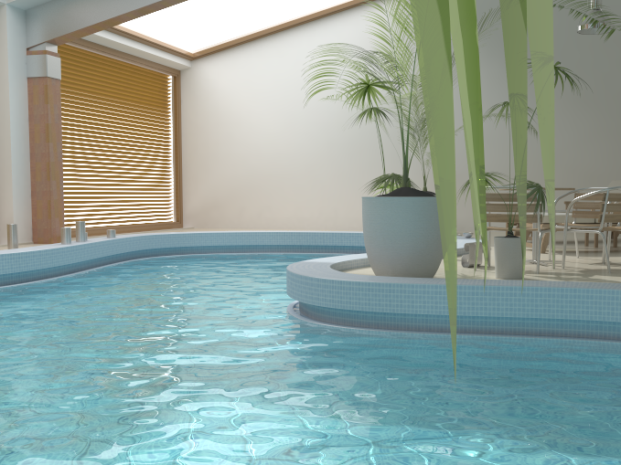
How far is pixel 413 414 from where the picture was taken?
337 cm

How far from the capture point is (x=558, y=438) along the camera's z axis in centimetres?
301

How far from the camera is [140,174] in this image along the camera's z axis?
581 inches

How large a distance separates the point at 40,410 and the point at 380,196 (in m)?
3.09

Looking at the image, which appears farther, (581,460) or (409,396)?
(409,396)

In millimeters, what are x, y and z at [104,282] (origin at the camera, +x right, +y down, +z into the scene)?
(-2143, 527, 8524)

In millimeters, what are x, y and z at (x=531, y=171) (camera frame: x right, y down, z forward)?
(3795, -1050, 13825)

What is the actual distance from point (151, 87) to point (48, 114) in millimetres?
4497

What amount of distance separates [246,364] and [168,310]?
2244 millimetres

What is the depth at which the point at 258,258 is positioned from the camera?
37.9 feet

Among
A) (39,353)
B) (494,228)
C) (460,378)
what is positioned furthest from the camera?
(494,228)

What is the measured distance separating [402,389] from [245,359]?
1.09 m

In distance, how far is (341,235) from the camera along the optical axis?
1239 cm

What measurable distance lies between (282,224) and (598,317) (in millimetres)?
10502

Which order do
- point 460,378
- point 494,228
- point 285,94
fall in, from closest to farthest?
point 460,378 < point 494,228 < point 285,94

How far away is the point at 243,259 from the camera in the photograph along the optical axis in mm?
11408

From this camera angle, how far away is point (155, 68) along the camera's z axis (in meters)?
14.7

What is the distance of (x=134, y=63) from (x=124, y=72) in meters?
0.33

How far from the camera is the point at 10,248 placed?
9415mm

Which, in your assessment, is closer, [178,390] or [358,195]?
[178,390]

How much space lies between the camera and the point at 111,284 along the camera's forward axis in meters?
8.35

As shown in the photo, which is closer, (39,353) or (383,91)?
(39,353)

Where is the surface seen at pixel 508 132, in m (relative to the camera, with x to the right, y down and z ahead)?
(3.42, -1.71, 13.91)
